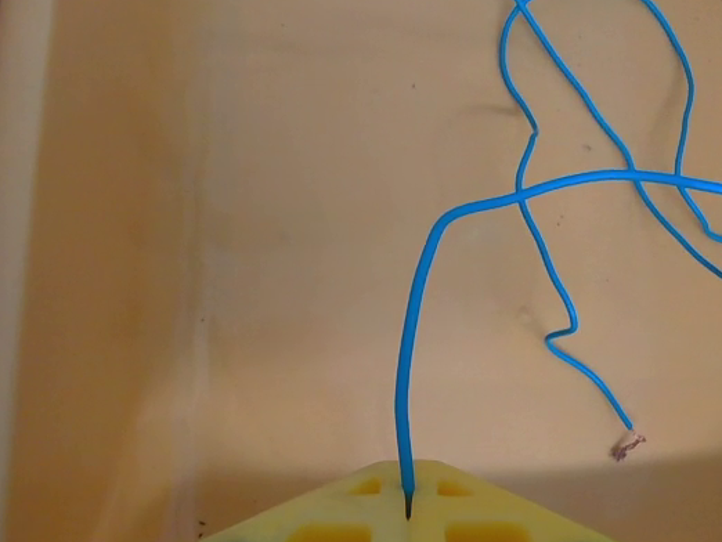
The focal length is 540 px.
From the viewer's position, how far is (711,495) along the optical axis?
174 mm

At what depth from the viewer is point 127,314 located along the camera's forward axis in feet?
0.401

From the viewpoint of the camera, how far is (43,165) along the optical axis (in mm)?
86

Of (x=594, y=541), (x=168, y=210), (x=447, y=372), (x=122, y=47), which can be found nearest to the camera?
(x=594, y=541)

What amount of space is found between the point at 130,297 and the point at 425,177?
3.62 inches

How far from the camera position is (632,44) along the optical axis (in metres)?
0.196

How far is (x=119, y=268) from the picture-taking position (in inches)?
4.63

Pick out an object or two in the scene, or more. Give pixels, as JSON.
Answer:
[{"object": "bright blue cable", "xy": [628, 174]}]

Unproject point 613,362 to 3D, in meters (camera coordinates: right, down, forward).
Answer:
(0.084, 0.031, 0.175)

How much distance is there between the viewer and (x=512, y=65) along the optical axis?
18.3 centimetres

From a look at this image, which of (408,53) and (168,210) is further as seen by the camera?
(408,53)

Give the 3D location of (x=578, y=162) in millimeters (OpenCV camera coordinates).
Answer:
(75, -37, 183)

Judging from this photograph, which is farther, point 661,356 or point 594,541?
point 661,356

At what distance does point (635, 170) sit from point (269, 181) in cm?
12.1

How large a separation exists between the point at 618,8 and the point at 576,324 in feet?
0.393

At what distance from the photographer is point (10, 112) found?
0.273 ft

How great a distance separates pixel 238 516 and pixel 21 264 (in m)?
0.092

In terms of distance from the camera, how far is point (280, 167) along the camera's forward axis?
16.0 centimetres
